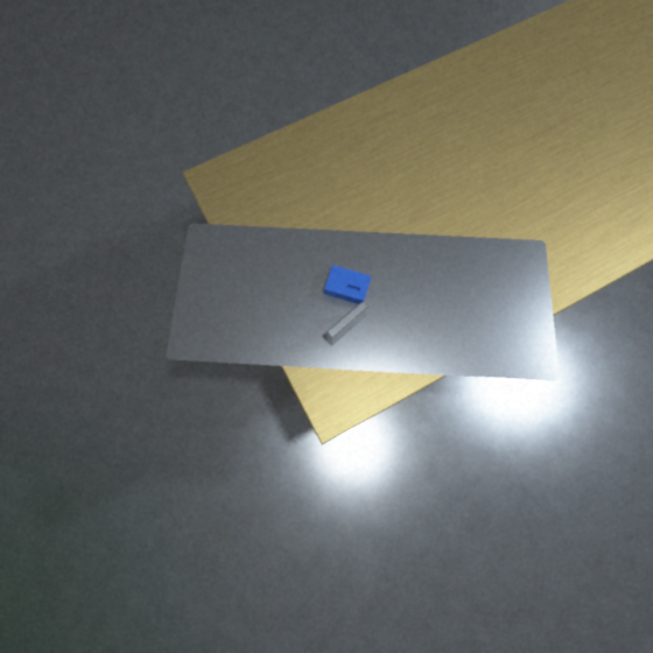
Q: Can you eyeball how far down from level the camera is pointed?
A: 74 deg
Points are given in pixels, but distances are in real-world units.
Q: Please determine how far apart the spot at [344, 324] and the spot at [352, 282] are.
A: 8.3 cm
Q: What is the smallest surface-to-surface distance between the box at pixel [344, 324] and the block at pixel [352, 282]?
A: 1.1 cm
